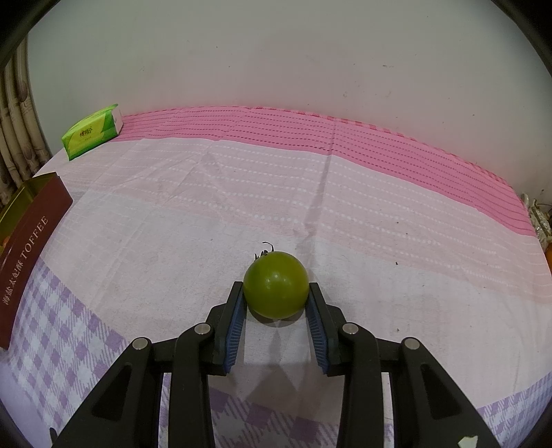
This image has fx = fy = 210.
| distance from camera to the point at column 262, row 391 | 8.9 centimeters |
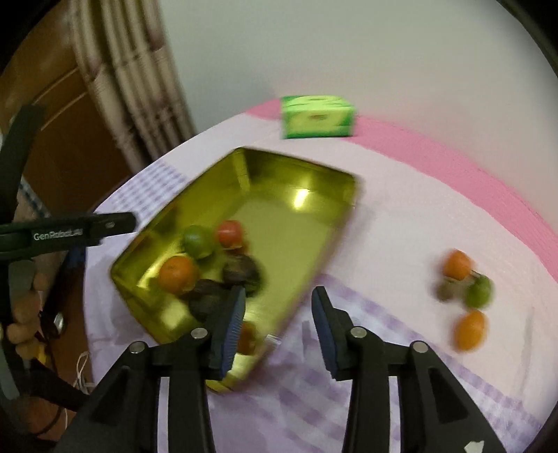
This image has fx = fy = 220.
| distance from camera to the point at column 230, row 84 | 62.4 centimeters |
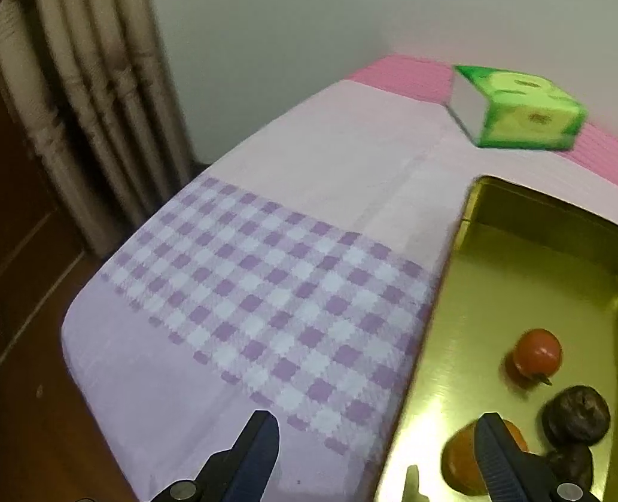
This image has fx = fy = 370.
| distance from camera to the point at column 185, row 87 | 91.1 centimeters |
